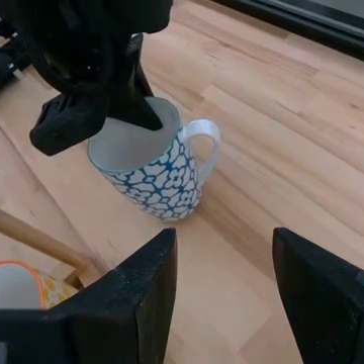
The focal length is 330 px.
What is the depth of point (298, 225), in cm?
32.2
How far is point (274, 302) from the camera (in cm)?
29.4
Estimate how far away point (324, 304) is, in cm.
7.3
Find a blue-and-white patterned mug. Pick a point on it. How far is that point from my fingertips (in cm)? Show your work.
Where the fingertips would meet: pixel (230, 240), depth ≈ 10.9 cm
Blue-and-white patterned mug: pixel (152, 172), depth ≈ 26.6 cm
Forward = object depth - fingertip depth = 26.6 - 10.9 = 15.7 cm
Right of the fingertips ≈ -4.8 cm
Down from the fingertips ≈ -2.8 cm
Distance = √(forward² + right² + down²) = √(15.7² + (-4.8)² + (-2.8)²) = 16.7 cm
